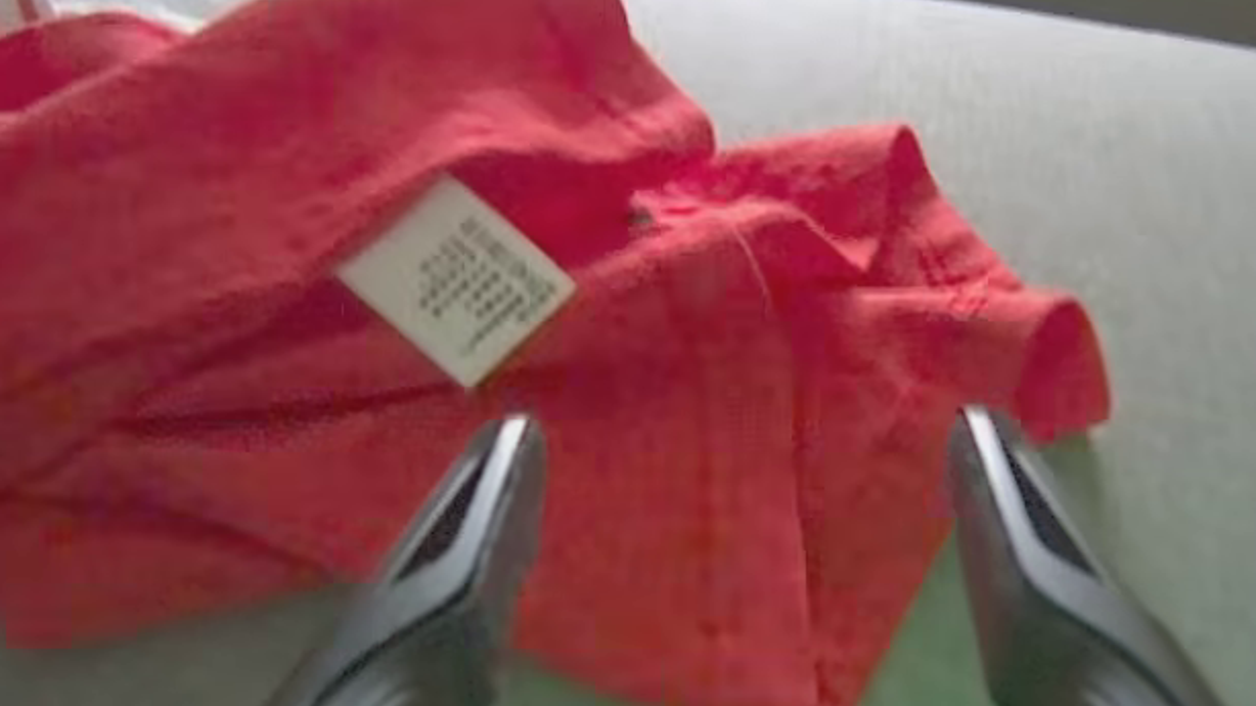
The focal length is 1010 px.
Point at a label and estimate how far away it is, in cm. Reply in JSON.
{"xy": [457, 279], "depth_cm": 15.9}
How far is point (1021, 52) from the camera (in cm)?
29.9
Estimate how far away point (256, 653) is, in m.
0.167
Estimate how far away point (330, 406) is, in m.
0.168
